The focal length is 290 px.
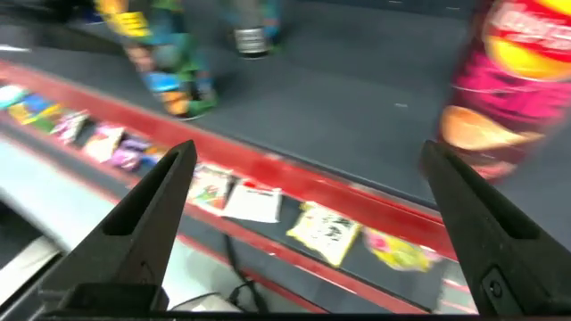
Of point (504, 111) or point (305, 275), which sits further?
point (305, 275)

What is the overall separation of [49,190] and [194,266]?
0.97 meters

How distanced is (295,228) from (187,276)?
71.4 cm

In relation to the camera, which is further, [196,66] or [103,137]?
[103,137]

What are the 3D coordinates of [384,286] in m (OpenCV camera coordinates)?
(0.209, 0.258, 0.605)

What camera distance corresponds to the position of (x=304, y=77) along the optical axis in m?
0.38

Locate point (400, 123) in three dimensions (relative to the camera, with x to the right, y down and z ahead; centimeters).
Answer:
(12.5, -4.2, 31.0)

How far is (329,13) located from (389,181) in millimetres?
305

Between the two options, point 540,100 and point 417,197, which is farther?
point 417,197

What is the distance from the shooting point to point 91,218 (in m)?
1.41

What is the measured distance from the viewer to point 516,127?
6.68 inches

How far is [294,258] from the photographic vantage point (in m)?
0.69

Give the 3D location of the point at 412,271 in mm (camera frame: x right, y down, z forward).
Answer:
(270, 227, 606)

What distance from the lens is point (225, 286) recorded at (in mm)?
1126

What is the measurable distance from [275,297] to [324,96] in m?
0.93

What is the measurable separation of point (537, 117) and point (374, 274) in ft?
1.75

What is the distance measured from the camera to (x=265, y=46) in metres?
0.39

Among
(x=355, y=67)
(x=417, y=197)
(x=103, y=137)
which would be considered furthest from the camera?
(x=103, y=137)

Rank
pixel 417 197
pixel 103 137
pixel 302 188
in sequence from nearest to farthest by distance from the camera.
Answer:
pixel 417 197
pixel 302 188
pixel 103 137

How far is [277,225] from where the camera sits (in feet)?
2.32

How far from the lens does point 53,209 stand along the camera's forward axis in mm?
1465

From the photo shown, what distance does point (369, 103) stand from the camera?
332 mm

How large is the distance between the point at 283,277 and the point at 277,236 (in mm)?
417
